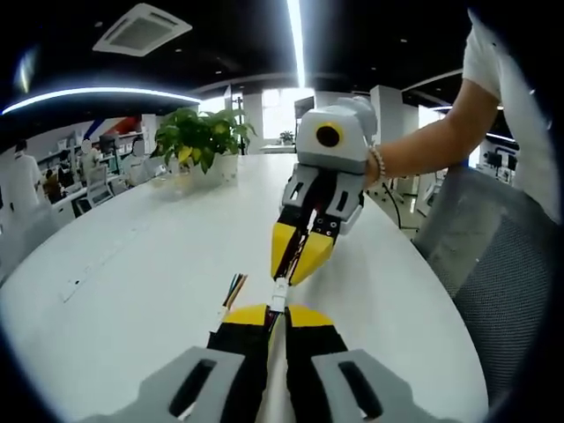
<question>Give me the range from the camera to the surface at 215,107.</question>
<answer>Roughly 5.01 m</answer>
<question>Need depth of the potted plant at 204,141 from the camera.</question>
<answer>Roughly 0.55 m</answer>
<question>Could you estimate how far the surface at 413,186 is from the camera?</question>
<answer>Roughly 2.88 m</answer>
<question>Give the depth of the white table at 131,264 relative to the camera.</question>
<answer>Roughly 0.24 m</answer>
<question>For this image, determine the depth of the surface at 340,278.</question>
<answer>Roughly 0.22 m</answer>
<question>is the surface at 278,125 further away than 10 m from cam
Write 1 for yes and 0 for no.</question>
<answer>0</answer>
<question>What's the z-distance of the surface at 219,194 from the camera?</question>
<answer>Roughly 0.58 m</answer>
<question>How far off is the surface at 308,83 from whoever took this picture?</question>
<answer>Roughly 4.27 m</answer>
